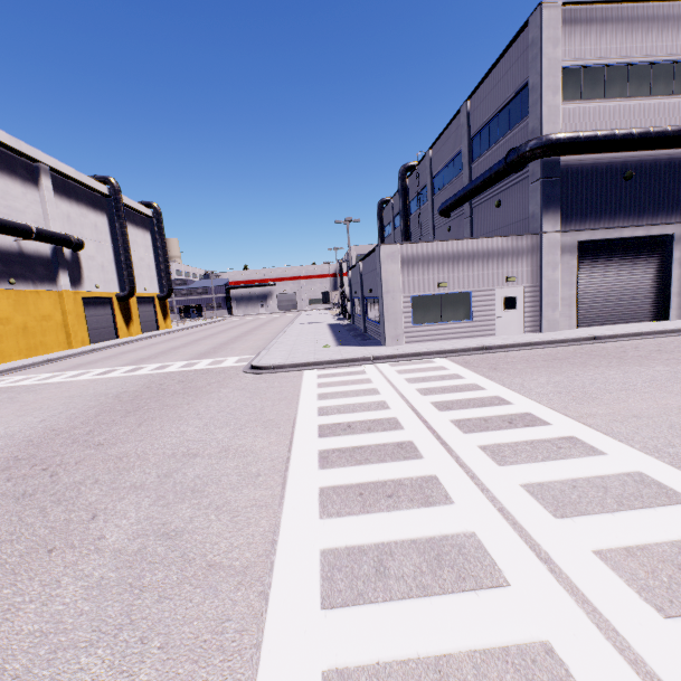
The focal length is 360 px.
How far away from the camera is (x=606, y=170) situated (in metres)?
17.7

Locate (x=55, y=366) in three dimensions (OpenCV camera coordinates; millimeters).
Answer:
(-17983, 1658, 22448)

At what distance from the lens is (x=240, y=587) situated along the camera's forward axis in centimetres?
372

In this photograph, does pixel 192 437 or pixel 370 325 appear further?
pixel 370 325

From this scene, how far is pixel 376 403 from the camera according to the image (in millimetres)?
9662

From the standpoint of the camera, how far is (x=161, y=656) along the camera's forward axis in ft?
9.93

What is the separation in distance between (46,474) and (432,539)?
7.25 metres

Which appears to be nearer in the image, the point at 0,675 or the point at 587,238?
the point at 0,675

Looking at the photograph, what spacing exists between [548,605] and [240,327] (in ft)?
148

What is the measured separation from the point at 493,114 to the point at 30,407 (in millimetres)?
26815

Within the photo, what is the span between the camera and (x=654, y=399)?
27.1ft

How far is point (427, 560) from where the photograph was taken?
3.89 m

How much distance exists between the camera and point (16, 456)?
25.8 feet

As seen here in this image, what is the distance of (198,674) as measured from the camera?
2.85 m

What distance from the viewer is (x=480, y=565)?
12.4 feet

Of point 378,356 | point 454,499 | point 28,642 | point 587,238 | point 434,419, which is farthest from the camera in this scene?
point 587,238

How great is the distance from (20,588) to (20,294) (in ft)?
98.7

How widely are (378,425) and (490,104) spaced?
889 inches

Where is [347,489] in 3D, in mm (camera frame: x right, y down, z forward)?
(102, 2299, 5470)

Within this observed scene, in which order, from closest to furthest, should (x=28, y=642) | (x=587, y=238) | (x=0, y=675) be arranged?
1. (x=0, y=675)
2. (x=28, y=642)
3. (x=587, y=238)

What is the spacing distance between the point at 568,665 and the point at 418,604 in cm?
120

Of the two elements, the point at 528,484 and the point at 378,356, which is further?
the point at 378,356

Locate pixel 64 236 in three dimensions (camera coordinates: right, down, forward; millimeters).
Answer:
(-22318, -8353, 28960)
